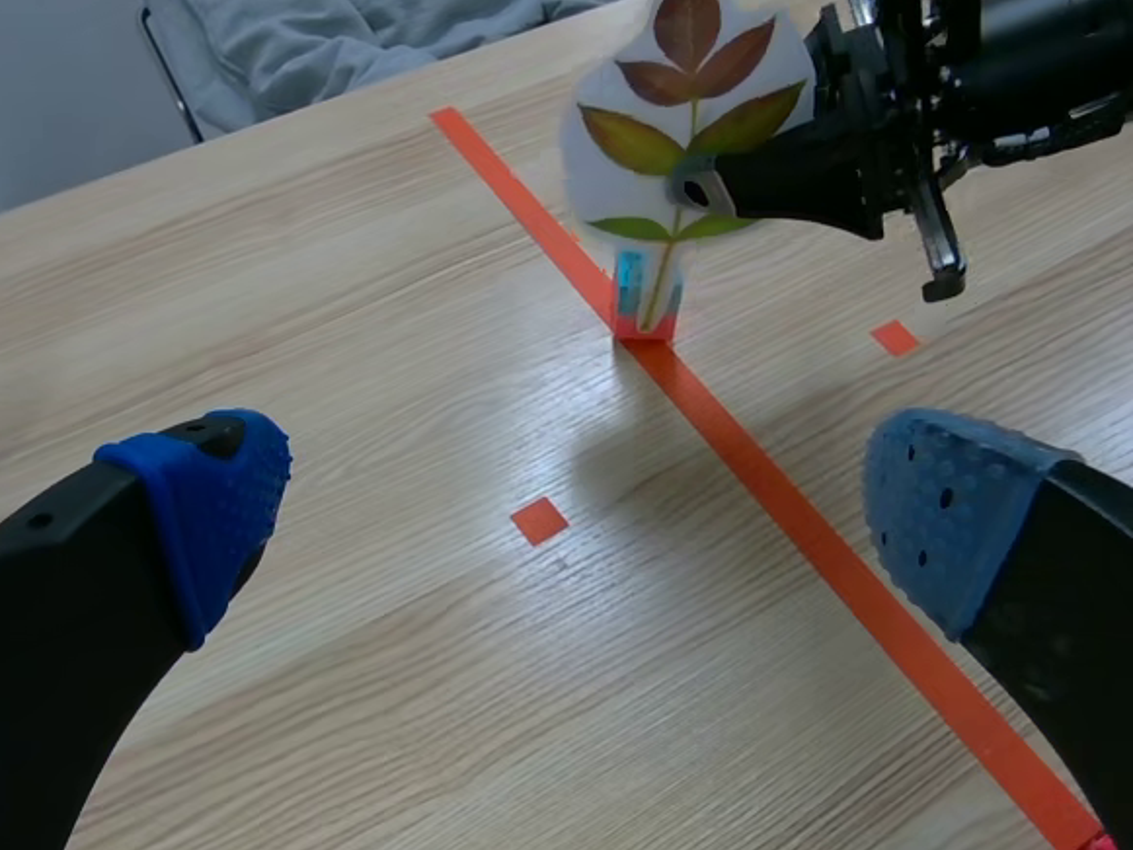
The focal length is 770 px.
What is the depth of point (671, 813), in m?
0.280
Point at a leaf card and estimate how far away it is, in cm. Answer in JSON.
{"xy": [685, 125], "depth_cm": 28.3}
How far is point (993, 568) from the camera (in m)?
0.089
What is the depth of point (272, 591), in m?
0.342
